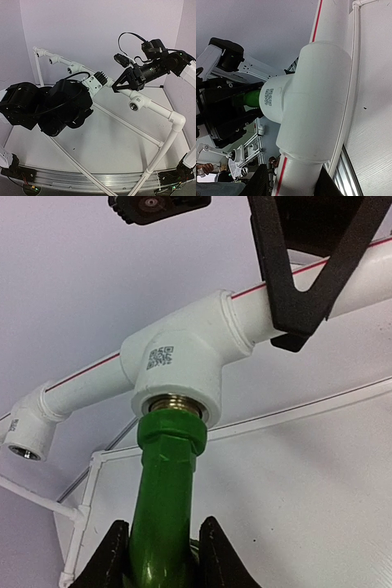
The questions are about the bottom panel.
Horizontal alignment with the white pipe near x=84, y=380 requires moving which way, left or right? Left, as far as I can tell.
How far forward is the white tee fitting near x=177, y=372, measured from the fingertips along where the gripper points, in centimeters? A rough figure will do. 3 centimeters.
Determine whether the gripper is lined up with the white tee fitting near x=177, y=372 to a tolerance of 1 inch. nope
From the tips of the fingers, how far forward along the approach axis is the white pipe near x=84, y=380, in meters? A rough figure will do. Around 0.09 meters forward.
